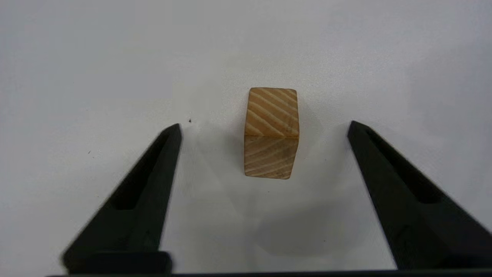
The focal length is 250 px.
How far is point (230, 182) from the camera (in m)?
0.138
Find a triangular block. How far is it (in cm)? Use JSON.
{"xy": [272, 132], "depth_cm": 11.1}
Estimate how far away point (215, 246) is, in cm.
14.1
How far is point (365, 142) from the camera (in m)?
0.105
